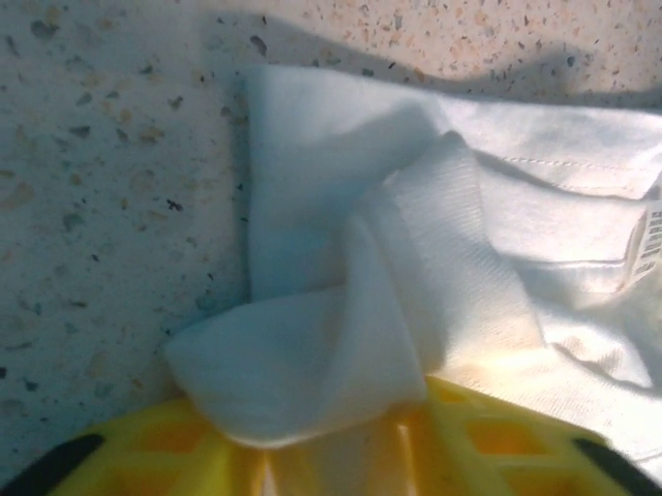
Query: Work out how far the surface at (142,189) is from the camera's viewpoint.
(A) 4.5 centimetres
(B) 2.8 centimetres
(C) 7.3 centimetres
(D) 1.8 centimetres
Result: (C)
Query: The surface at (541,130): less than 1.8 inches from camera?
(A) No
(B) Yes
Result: (A)
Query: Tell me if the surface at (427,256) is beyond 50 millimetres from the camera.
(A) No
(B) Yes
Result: (B)
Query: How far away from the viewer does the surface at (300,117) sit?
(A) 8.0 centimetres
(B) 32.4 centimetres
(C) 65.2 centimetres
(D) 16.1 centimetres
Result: (A)
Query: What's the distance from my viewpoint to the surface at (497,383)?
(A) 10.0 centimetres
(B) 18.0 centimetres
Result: (A)
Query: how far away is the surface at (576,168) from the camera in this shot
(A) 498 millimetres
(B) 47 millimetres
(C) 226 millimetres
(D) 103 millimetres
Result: (D)
